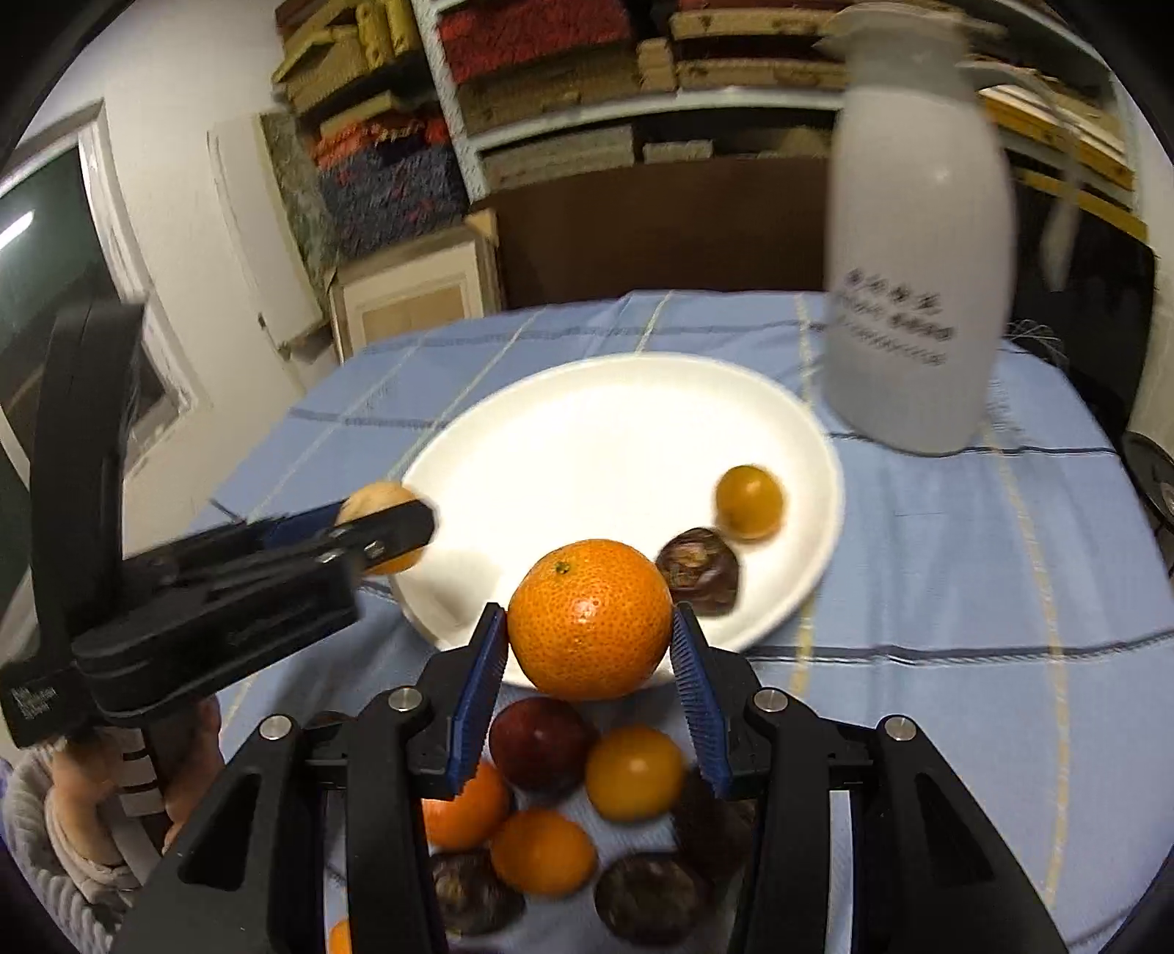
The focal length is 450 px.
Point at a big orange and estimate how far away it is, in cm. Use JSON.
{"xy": [588, 621], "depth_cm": 10.8}
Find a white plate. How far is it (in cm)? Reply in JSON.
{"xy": [621, 445], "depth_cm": 30.4}
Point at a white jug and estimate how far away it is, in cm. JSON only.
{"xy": [923, 200], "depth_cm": 15.1}
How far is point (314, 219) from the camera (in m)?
1.095
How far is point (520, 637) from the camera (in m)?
0.114
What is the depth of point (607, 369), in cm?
33.3
